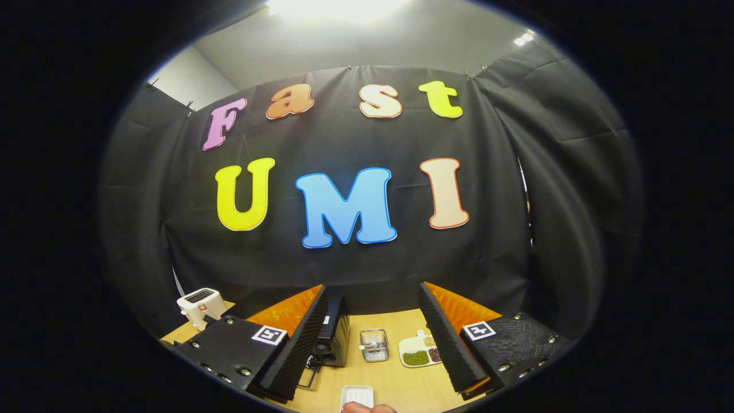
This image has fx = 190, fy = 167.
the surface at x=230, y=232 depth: 611 millimetres
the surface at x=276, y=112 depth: 657 millimetres
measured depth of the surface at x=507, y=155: 616 millimetres
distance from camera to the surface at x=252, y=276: 614 millimetres
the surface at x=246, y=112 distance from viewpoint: 641 millimetres
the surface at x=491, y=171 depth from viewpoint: 645 millimetres
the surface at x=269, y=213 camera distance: 645 millimetres
